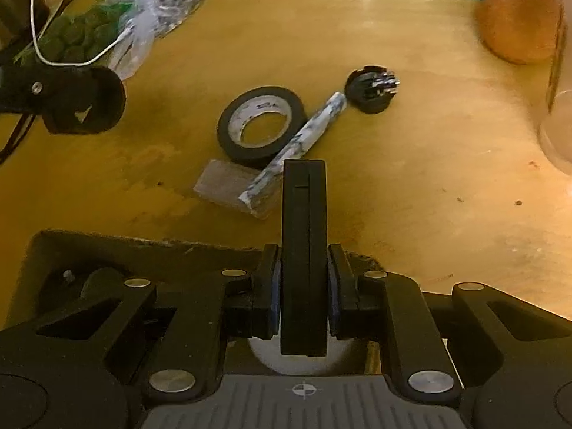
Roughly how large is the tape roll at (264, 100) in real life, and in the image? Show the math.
True size ≈ 7.4 cm
Opposite edges: (228, 155), (290, 90)
Size in the image = √((290 - 228)² + (155 - 90)²) = 90 px
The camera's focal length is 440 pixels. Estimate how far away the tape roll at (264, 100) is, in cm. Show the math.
Distance from the camera = focal length · true size / size in the image = 440 · 7.4 / 90 = 36.2 cm
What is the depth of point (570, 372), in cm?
5.4
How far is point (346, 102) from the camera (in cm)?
36.4
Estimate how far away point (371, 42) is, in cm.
40.1
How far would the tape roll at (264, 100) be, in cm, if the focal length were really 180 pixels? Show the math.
Distance from the camera = focal length · true size / size in the image = 180 · 7.4 / 90 = 14.8 cm
